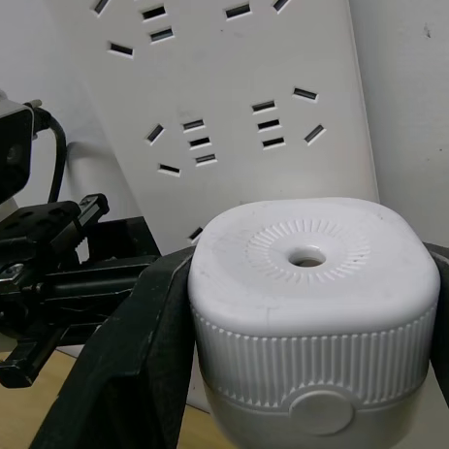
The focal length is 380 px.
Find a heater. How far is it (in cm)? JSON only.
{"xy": [313, 293], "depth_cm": 7.2}
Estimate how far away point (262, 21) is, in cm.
9.5
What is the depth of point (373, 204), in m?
0.11
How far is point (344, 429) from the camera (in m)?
0.07
